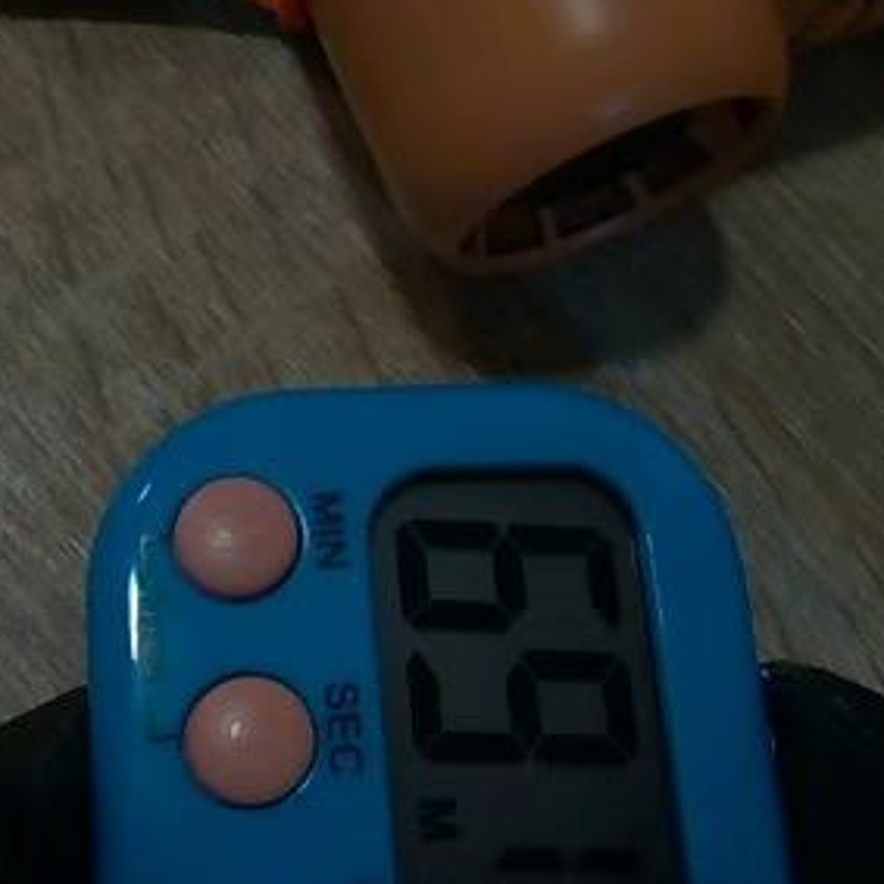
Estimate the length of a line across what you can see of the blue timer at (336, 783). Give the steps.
True size ≈ 5.1 cm
Edges: (93, 801), (770, 753)
Apparent size = √((770 − 93)² + (801 − 753)²) = 679 px
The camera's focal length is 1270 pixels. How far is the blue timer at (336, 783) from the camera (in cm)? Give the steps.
Depth = focal length × true size / apparent size = 1270 × 5.1 / 679 = 9.5 cm
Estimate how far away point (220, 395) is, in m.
0.14
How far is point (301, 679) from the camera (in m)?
0.09
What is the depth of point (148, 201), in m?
0.14
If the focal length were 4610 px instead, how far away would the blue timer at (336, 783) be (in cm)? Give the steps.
Depth = focal length × true size / apparent size = 4610 × 5.1 / 679 = 34.6 cm
